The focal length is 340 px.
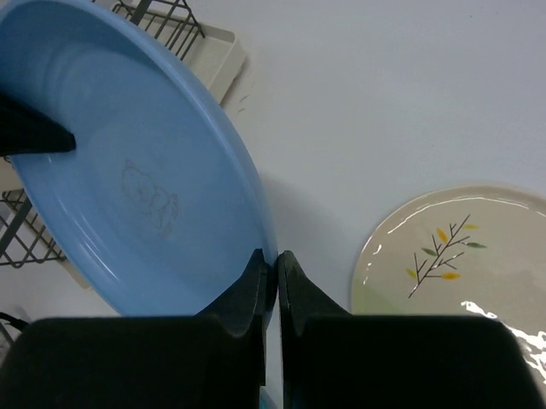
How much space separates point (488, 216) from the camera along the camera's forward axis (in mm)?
295

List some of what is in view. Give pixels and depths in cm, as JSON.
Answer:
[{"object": "sprig plate", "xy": [452, 256], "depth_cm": 29.8}]

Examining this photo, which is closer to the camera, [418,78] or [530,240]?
[530,240]

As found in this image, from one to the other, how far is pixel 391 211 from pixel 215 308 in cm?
28.3

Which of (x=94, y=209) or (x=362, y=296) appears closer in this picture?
(x=94, y=209)

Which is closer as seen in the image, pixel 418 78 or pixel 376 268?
pixel 376 268

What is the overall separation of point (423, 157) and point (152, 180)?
0.873 feet

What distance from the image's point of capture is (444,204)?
1.021 feet

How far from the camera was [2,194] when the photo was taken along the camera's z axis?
0.517m

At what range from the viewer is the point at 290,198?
383 millimetres

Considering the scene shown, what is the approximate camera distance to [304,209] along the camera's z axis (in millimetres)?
373

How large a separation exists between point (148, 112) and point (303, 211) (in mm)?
236

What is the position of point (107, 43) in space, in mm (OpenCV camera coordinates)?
(-73, -71, 142)

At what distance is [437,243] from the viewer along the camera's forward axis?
0.306 m

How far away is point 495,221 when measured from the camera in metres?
0.291

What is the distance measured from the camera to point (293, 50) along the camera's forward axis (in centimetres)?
43.6

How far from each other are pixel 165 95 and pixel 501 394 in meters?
0.153

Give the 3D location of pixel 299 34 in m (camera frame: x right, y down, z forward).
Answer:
(0.026, -0.230, 0.440)
